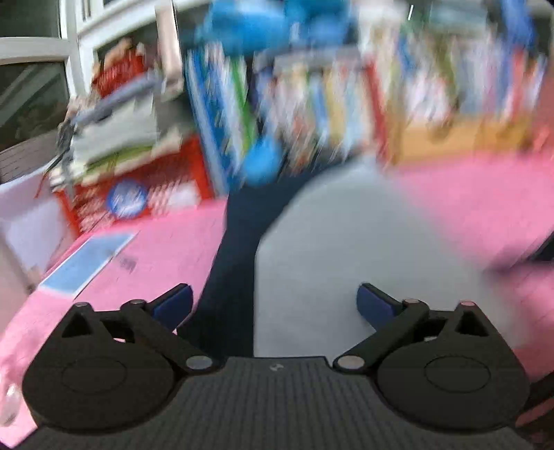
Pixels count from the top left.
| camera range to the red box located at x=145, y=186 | 440 mm. |
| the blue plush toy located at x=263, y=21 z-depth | 359 mm. |
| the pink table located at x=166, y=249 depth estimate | 355 mm. |
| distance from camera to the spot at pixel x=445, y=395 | 39 mm. |
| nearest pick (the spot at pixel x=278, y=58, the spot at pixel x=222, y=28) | The spot at pixel x=222, y=28. |
